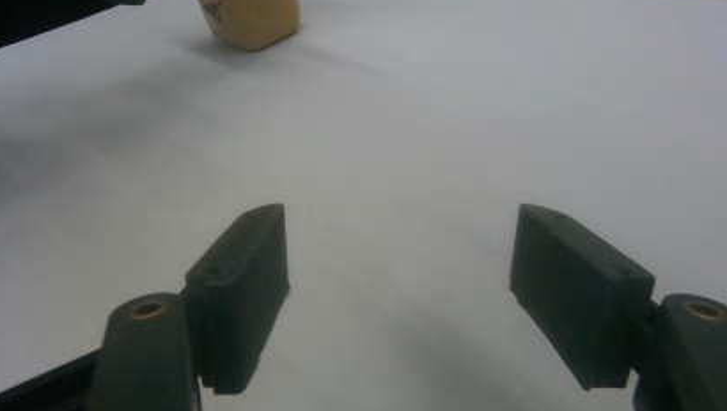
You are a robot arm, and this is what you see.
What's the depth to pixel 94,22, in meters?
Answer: Roughly 0.408 m.
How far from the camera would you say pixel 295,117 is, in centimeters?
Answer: Looks like 24.0 cm.
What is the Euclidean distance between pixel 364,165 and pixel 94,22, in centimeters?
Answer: Close to 39.3 cm.
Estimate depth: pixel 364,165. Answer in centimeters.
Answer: That's 20.2 cm.
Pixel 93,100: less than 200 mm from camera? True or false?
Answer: False
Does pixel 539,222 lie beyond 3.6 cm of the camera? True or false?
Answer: True
